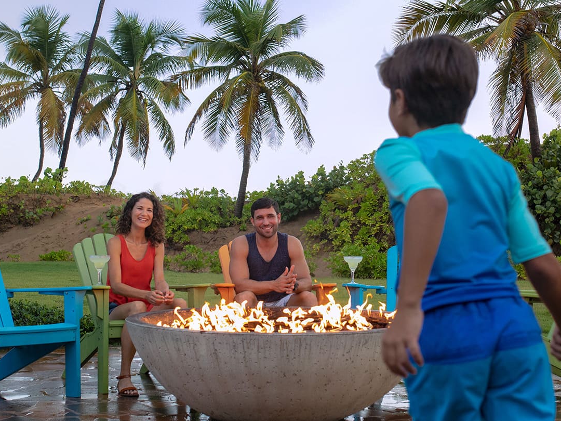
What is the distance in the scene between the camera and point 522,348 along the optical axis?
1544mm

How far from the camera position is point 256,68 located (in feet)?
68.4

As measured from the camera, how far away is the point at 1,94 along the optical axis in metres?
28.3

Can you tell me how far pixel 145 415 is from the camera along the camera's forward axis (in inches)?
160

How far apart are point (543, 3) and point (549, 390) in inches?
595

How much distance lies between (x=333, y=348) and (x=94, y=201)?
20.9 meters

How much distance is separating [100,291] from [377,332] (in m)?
2.06

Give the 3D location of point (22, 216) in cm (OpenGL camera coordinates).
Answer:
(-731, -18, -2173)

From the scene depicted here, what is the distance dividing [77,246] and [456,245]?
4.33 m

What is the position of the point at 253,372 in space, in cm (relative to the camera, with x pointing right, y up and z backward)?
(-11, -70, -325)

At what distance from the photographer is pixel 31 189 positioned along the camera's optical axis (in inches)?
893

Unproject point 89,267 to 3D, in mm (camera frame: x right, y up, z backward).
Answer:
(-1396, -417, -5587)

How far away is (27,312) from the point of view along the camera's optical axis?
732 centimetres

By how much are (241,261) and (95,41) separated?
80.9ft

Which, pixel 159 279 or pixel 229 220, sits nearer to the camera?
pixel 159 279

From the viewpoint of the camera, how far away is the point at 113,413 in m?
4.11

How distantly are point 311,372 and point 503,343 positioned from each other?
71.7 inches

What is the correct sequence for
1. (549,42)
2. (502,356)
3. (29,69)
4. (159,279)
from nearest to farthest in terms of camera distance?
(502,356), (159,279), (549,42), (29,69)

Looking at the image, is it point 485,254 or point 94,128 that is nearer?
point 485,254

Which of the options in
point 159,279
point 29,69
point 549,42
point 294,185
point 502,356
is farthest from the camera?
point 29,69

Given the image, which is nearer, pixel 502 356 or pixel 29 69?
pixel 502 356

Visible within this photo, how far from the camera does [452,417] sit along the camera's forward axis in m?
1.54

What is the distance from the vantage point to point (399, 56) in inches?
63.1
